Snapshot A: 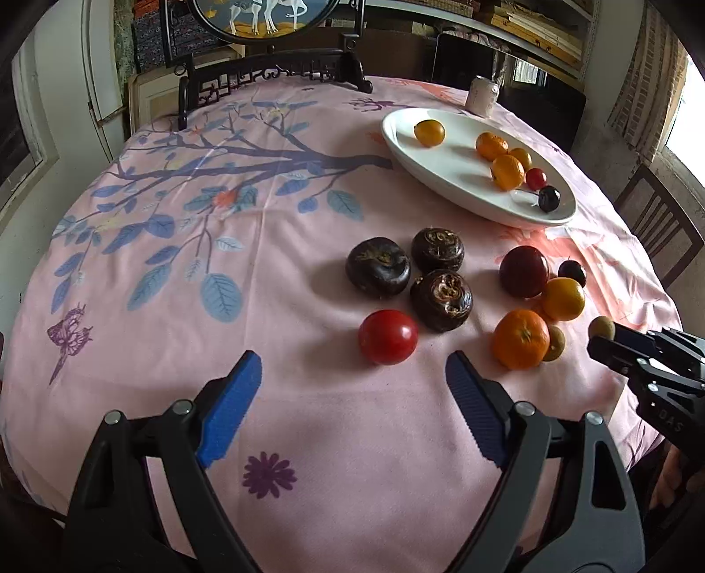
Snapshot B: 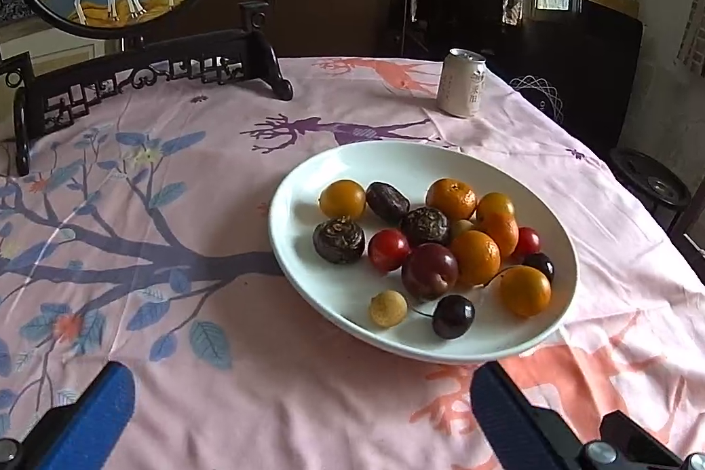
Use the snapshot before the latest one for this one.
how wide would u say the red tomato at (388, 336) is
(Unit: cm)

3.2cm

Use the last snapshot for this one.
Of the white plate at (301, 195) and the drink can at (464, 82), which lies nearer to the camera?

the white plate

